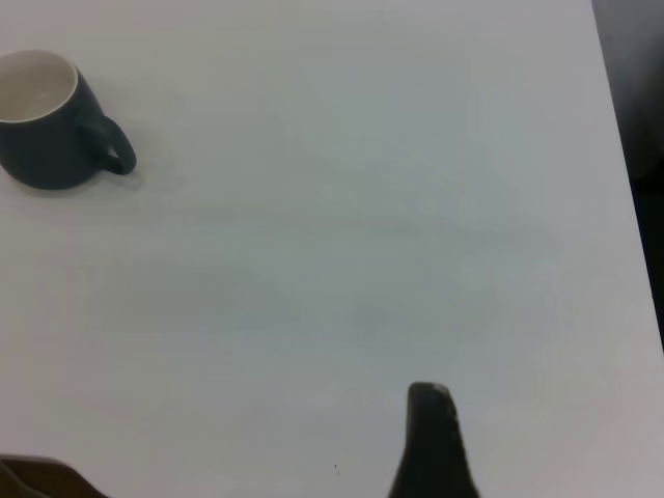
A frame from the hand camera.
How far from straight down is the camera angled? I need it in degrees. 29
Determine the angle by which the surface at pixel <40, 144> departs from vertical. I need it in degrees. 0
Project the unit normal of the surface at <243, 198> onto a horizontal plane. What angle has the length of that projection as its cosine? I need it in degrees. 90
